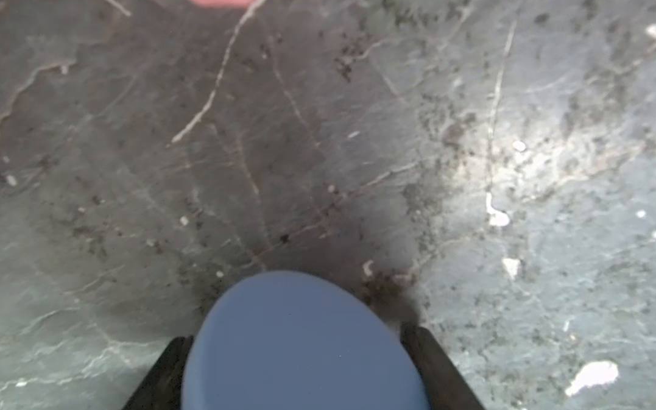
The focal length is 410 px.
Straight-line distance, point (93, 43) to the dark stone floor @ (603, 97)? Report lengths in cm. Answer in JSON. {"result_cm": 9.0}
Which one's nearer, point (214, 282) or the dark stone floor @ (603, 97)? Answer in JSON. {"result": "dark stone floor @ (603, 97)"}
How far is point (137, 49) from where the picture was taken? Report lengths in cm. Answer in JSON. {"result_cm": 6.7}
